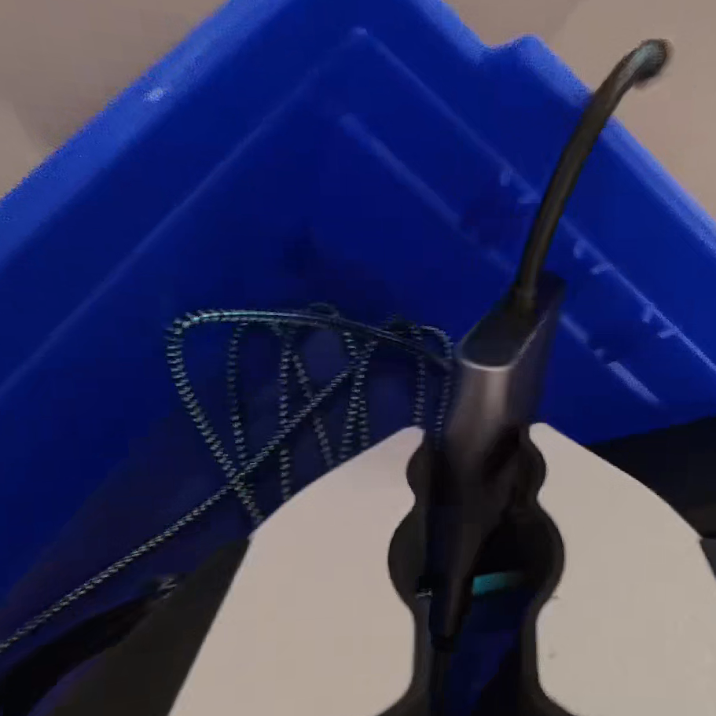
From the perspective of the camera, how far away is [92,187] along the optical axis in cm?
10.9

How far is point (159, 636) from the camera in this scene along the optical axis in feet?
0.26

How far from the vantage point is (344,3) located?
13.6cm

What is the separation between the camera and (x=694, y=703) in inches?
2.27

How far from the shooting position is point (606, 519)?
0.09 meters

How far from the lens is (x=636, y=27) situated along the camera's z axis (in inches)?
10.45

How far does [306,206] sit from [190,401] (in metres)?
0.06

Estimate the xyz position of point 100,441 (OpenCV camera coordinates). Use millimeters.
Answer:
(-61, 24, 172)

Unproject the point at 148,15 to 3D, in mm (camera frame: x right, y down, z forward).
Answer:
(-57, -96, 229)

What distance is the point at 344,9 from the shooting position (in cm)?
13.7

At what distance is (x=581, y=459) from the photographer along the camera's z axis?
105mm

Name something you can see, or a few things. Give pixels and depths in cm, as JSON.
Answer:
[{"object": "grey usb hub", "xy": [490, 380], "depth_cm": 11.0}]
